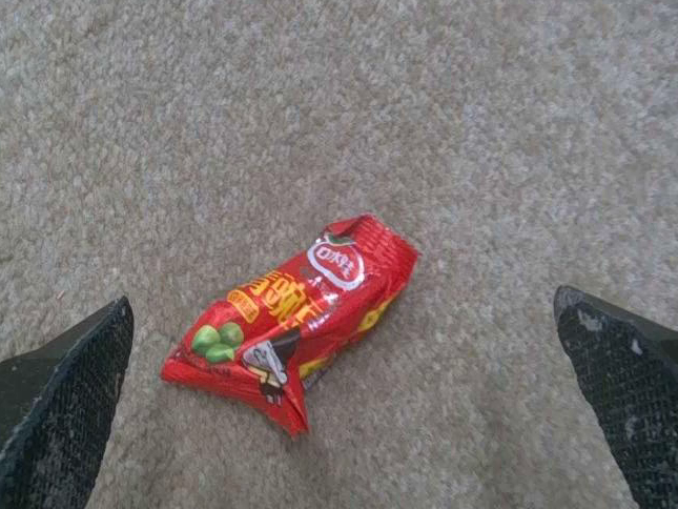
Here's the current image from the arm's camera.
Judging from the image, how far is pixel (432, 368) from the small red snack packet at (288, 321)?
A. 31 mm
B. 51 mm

B

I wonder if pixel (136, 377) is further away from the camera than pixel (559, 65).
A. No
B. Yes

A

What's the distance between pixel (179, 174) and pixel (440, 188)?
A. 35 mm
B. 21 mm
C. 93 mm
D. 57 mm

C

